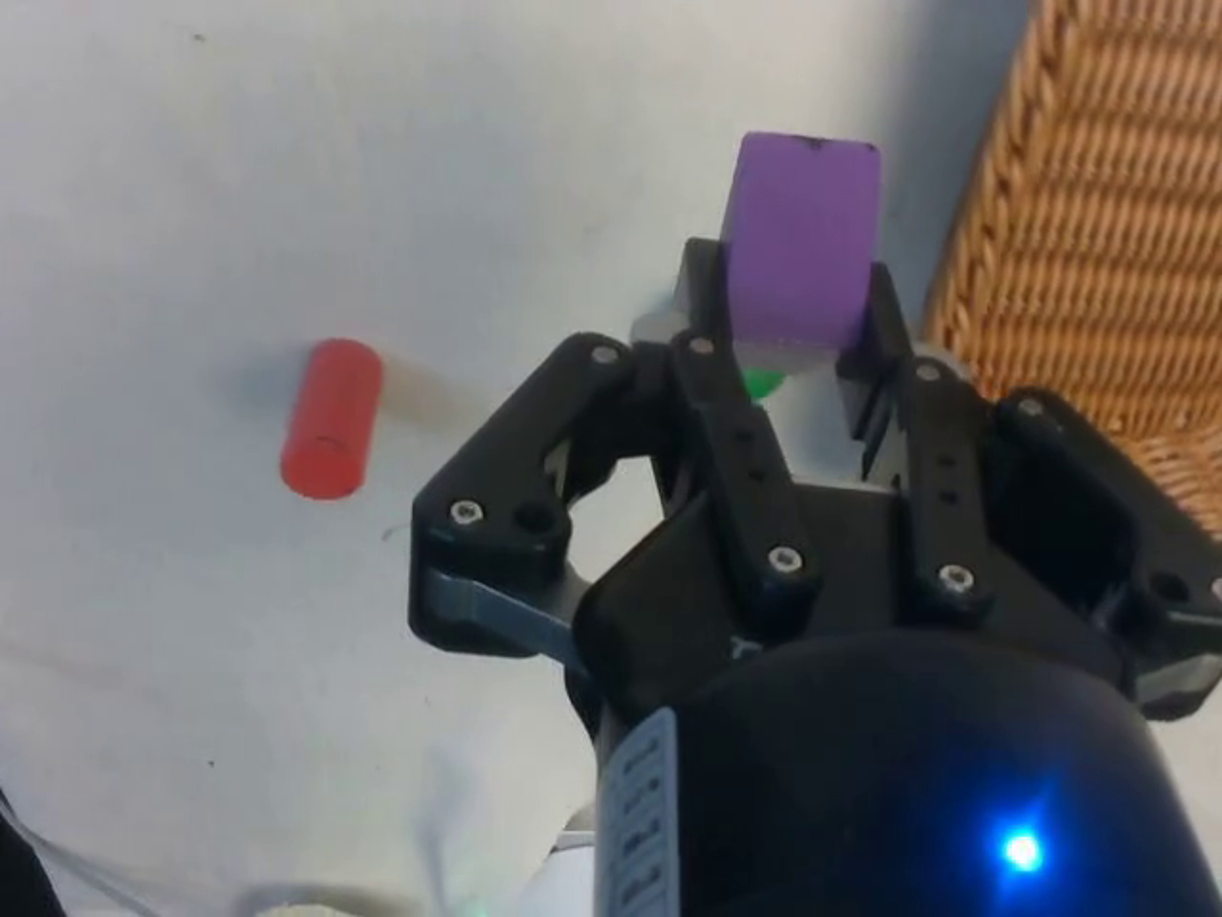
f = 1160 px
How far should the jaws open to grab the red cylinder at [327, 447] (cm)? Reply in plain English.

From the image, the width of the red cylinder at [327, 447] is estimated at 2.8 cm.

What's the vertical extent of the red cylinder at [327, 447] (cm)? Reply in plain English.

In this pose, the height of the red cylinder at [327, 447] is 6.2 cm.

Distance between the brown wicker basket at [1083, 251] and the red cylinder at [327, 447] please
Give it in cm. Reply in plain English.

The red cylinder at [327, 447] lies at a distance from the brown wicker basket at [1083, 251] of about 26.7 cm.

